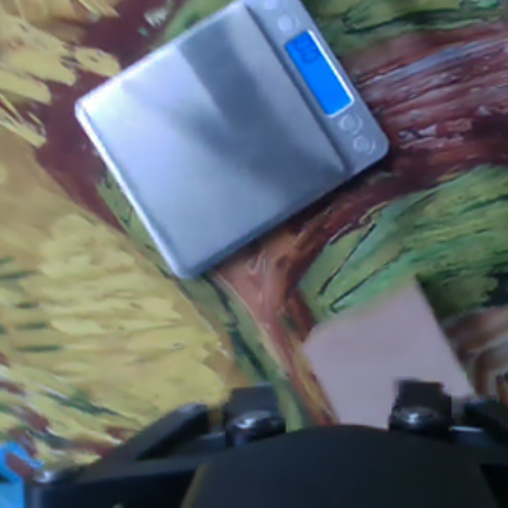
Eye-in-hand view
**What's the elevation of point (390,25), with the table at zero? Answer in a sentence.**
Its height is 0.0 centimeters.

